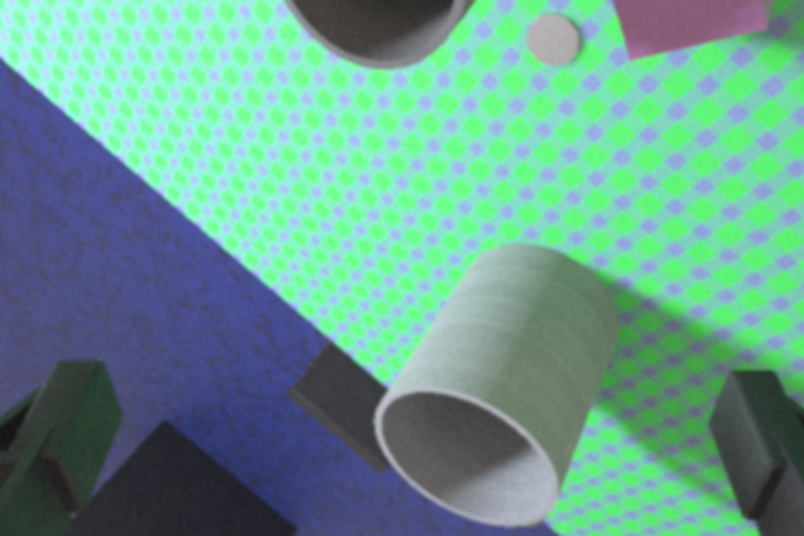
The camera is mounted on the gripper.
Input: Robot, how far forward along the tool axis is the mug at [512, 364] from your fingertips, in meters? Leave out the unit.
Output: 0.145
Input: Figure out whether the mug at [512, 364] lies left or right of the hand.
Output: right
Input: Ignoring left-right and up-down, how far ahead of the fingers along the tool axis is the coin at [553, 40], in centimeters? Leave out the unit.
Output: 22.3
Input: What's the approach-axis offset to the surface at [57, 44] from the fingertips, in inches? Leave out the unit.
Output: 14.0
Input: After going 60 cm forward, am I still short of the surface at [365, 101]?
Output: Nope.
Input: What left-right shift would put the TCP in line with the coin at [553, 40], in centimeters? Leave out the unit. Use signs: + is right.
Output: 5.4
